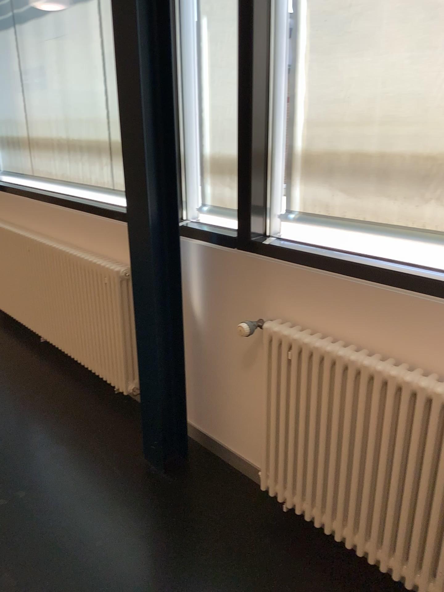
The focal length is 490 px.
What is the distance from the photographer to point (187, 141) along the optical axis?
195 centimetres

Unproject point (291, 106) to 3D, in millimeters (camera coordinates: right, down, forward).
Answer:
(262, -681, 1837)

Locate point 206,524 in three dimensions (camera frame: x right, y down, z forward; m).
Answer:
(-0.06, 0.97, 2.03)

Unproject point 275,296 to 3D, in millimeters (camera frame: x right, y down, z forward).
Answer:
(216, 26, 1967)

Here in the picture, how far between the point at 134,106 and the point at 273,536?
176cm

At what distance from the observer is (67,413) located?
2.80 m

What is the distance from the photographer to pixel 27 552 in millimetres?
1899

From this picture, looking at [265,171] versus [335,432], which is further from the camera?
[265,171]

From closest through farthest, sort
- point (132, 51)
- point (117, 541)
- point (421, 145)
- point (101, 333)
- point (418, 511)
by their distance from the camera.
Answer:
point (418, 511) → point (421, 145) → point (132, 51) → point (117, 541) → point (101, 333)

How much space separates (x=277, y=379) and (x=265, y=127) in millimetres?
971

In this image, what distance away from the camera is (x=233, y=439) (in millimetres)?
2402

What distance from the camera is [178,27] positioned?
5.94ft

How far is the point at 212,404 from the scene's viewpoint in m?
2.48

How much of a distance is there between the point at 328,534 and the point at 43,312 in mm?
2609

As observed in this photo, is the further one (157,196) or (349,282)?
(157,196)

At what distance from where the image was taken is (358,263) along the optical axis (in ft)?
5.54

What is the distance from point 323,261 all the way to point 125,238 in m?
1.36

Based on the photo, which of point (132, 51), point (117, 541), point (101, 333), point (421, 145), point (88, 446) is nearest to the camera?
point (421, 145)

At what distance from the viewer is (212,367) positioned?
2.41m

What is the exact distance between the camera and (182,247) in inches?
83.6

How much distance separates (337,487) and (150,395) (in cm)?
102

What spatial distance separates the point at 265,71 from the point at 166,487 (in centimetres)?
179

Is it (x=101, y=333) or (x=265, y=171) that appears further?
(x=101, y=333)
